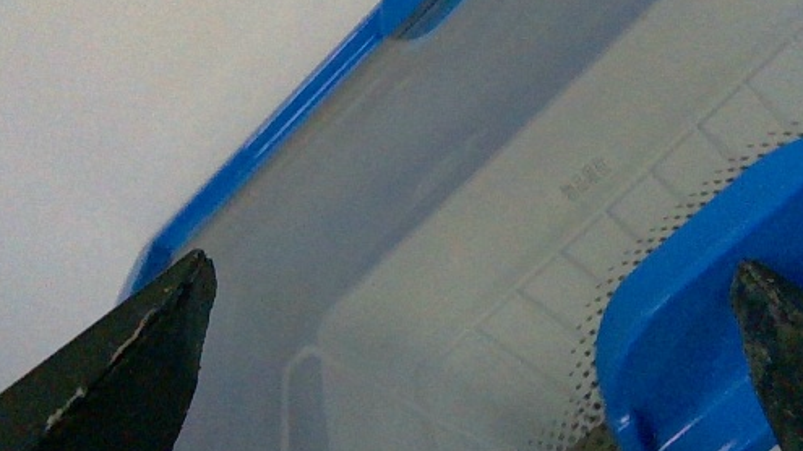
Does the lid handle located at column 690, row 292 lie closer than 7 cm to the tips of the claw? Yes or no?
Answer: Yes
